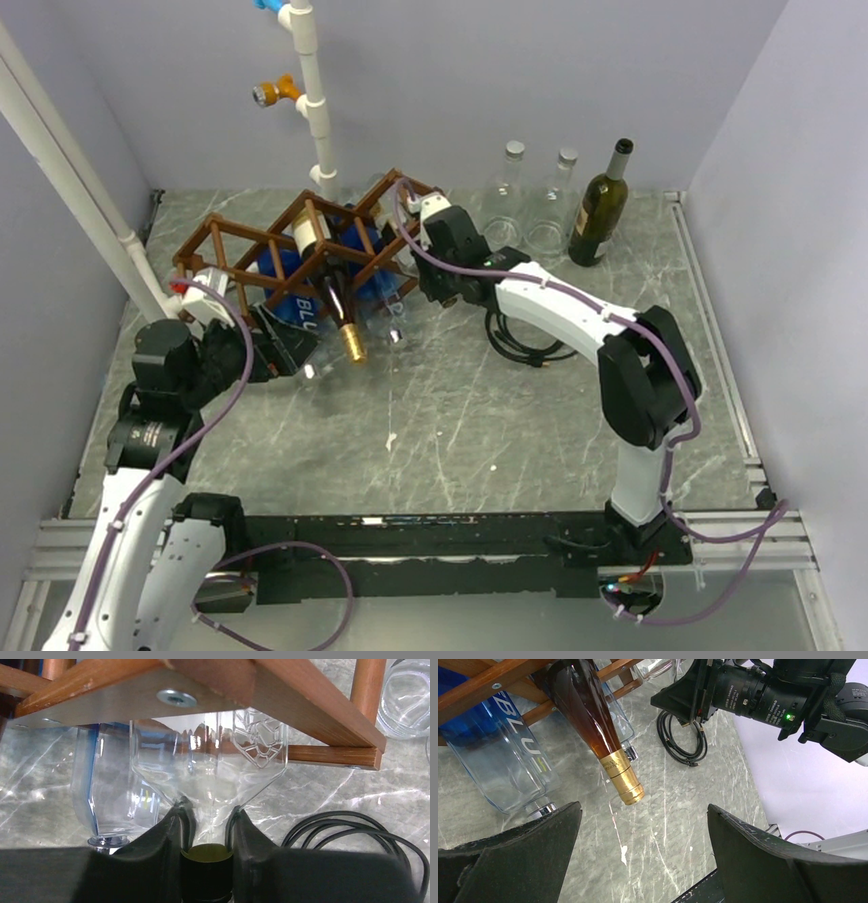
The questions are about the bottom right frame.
Question: What's the distance to the blue-tinted square bottle @ <493, 755> from the camera position?
a) 8.6 inches
b) 4.9 inches
c) 14.9 inches
d) 2.8 inches
Answer: a)

Question: Where's the blue-tinted square bottle @ <493, 755> relative to the claw, left or right?
a) right
b) left
Answer: b)

